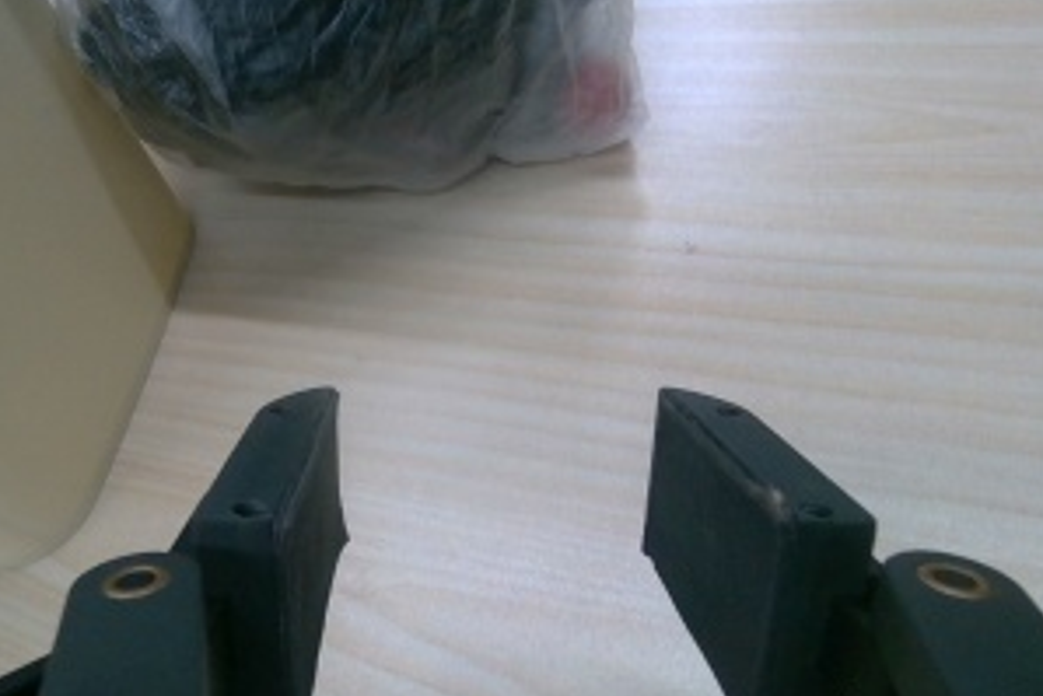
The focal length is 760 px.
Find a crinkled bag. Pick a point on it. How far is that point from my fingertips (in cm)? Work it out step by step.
Where the fingertips would meet: at (486, 440), depth ≈ 11.2 cm
Crinkled bag: at (341, 82), depth ≈ 19.0 cm
Ahead = object depth − fingertip depth = 19.0 − 11.2 = 7.8 cm
Right of the fingertips ≈ -3.0 cm
Down from the fingertips ≈ -8.5 cm
Total distance = √(ahead² + right² + down²) = √(7.8² + (-3.0)² + (-8.5)²) = 11.9 cm
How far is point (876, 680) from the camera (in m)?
0.067
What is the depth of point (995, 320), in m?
0.187
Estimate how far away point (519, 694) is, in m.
0.172
